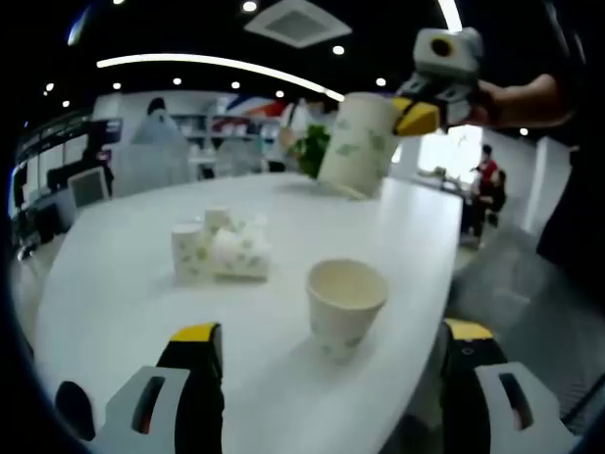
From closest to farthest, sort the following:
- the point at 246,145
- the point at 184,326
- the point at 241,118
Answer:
the point at 184,326, the point at 246,145, the point at 241,118

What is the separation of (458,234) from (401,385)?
2.043 ft

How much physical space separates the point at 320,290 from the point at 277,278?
140 mm

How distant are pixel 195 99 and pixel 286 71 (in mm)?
2242

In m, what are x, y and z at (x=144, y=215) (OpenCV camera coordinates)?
(-0.522, -0.044, 0.542)

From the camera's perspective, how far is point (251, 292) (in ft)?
0.912

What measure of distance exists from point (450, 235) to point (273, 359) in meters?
0.638

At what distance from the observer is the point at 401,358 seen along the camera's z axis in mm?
177

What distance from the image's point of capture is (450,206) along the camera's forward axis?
3.379ft

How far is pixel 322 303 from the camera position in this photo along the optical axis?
15.0 cm

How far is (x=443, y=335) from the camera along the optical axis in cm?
8.0

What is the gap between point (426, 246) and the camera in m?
0.457

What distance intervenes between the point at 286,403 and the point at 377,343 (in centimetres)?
12.3

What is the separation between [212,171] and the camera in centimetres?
262.3

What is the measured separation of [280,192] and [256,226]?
1.752 ft

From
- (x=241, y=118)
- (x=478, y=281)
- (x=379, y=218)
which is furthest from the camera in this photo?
(x=241, y=118)

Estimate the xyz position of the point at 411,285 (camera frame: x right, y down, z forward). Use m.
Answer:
(0.181, 0.098, 0.306)

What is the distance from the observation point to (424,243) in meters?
0.475

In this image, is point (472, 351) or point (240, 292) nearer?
point (472, 351)

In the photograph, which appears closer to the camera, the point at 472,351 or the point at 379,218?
the point at 472,351

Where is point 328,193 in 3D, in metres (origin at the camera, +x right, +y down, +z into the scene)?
(0.116, -0.148, 0.916)

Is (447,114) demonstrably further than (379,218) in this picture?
No

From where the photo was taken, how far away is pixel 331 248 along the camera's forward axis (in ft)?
1.382
